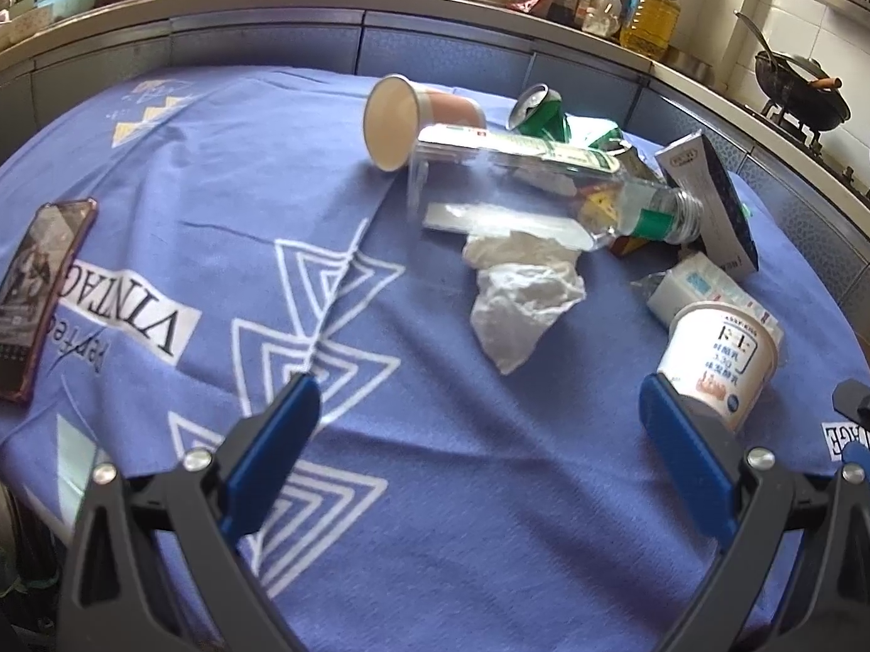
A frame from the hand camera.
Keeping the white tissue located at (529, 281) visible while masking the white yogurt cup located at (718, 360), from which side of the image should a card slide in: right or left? right
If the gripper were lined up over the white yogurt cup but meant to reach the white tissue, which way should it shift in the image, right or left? left
